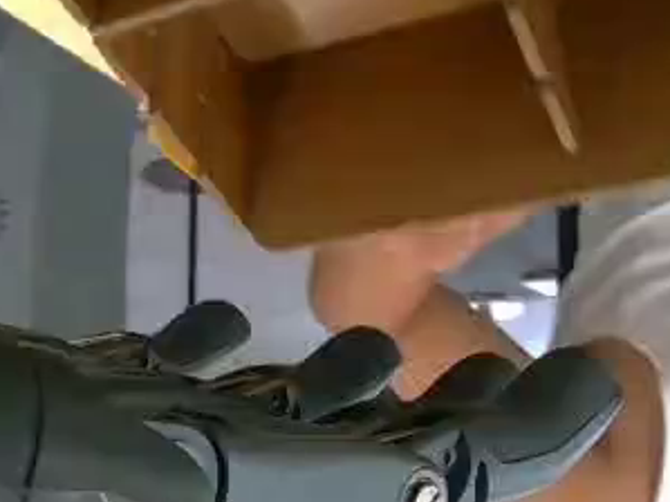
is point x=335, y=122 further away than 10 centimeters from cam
Yep.
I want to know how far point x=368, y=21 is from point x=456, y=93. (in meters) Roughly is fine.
0.04
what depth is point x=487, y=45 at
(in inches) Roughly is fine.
11
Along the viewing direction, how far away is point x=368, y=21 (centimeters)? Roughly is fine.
29
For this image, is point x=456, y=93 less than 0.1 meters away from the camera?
Nope.
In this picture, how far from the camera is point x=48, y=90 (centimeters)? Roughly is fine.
138
